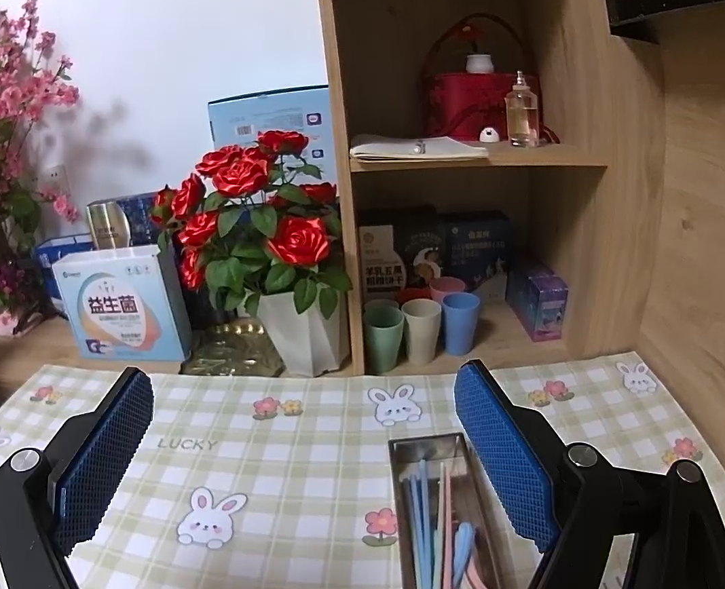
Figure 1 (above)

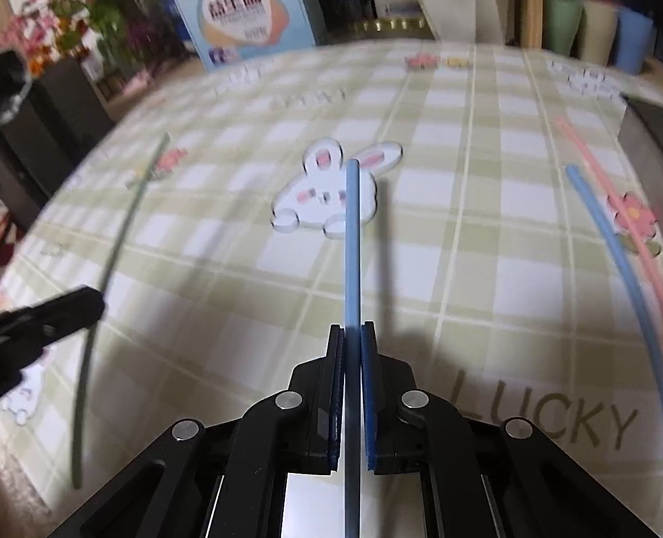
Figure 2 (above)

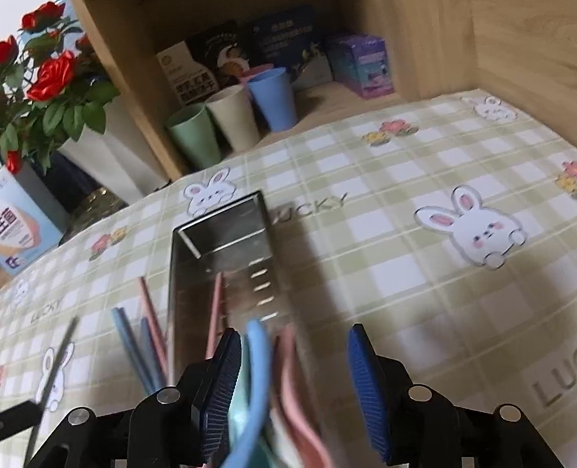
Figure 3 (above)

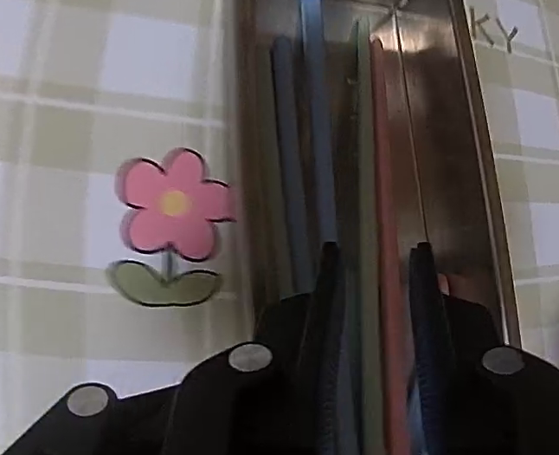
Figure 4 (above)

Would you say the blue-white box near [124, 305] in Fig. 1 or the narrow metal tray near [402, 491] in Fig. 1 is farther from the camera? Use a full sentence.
Of the blue-white box near [124, 305] in Fig. 1 and the narrow metal tray near [402, 491] in Fig. 1, the more remote from the camera is the blue-white box.
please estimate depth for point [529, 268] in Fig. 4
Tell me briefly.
Point [529, 268] in Fig. 4 is at a depth of 232 millimeters.
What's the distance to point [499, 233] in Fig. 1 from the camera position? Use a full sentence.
The estimated depth of point [499, 233] in Fig. 1 from the camera is 894 millimeters.
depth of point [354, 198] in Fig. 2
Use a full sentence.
Point [354, 198] in Fig. 2 has a depth from the camera of 171 millimeters.
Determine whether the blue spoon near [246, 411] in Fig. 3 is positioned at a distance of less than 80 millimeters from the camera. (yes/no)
No
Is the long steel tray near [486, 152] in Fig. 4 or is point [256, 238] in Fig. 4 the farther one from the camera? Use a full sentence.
Measured from the camera, the farther of the long steel tray near [486, 152] in Fig. 4 and point [256, 238] in Fig. 4 is the long steel tray near [486, 152] in Fig. 4.
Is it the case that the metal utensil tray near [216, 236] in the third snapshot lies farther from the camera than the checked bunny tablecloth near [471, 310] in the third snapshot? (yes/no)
Yes
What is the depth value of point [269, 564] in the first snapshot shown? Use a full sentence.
The estimated depth of point [269, 564] in the first snapshot shown from the camera is 379 millimeters.
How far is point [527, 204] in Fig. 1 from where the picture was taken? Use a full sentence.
From where the picture was taken, point [527, 204] in Fig. 1 is about 920 millimeters away.
